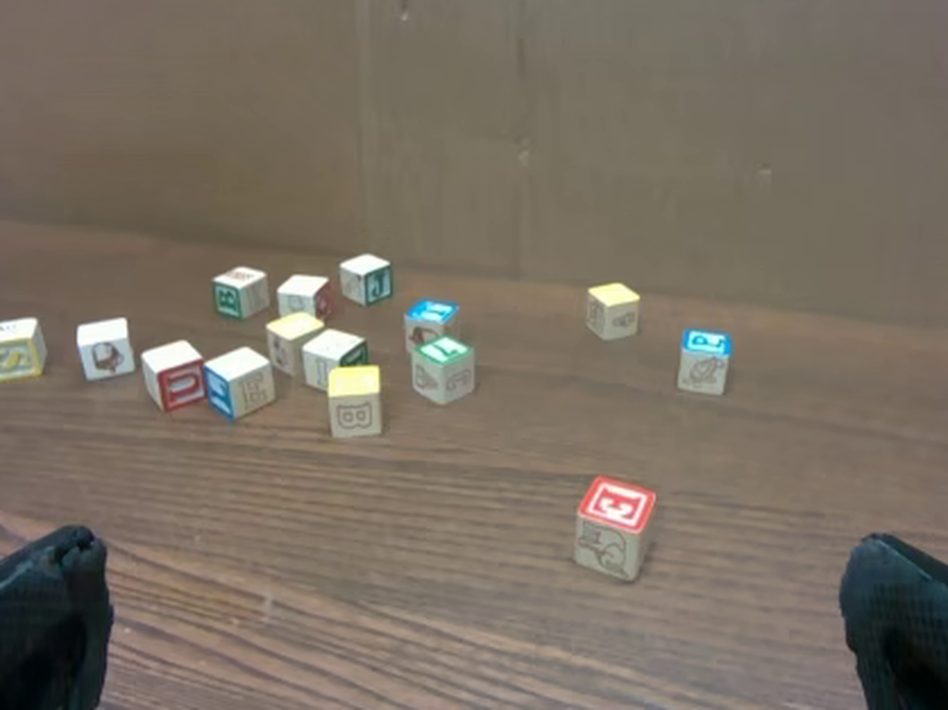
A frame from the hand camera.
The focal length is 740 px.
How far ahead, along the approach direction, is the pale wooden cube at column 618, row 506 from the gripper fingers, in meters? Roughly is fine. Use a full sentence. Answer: Counting only the direction the gripper points, the pale wooden cube at column 618, row 506 is ahead of the jaw tips by 0.19m.
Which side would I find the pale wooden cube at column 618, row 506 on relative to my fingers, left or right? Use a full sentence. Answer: Compared with the jaws, the pale wooden cube at column 618, row 506 is off to the right.
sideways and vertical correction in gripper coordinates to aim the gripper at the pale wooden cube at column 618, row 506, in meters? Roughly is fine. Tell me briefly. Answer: It's 0.06m right and 0.15m down.
